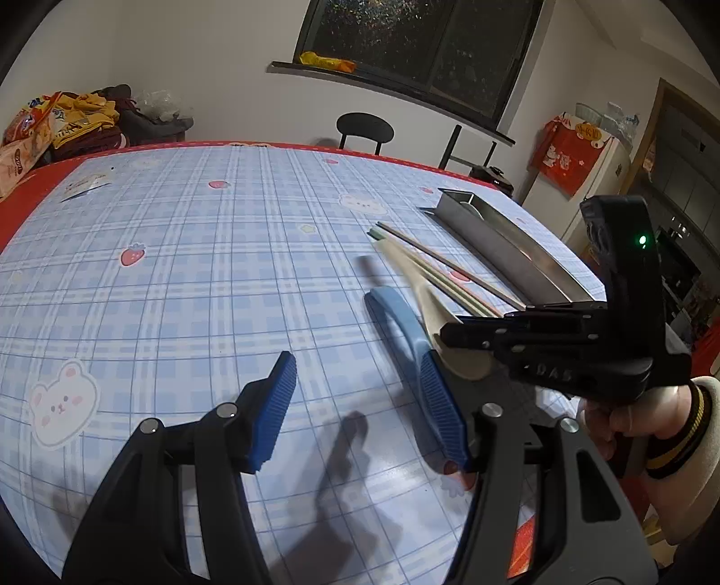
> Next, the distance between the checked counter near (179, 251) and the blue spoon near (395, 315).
18.5cm
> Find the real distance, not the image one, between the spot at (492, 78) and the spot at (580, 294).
177.1cm
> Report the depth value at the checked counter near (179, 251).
19.7cm
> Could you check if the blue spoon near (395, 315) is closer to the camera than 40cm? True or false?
true
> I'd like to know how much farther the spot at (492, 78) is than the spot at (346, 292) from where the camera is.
104.2cm
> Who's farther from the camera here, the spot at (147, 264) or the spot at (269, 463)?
the spot at (147, 264)
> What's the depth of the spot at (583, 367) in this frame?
9.7cm
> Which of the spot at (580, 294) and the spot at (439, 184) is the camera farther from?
the spot at (439, 184)
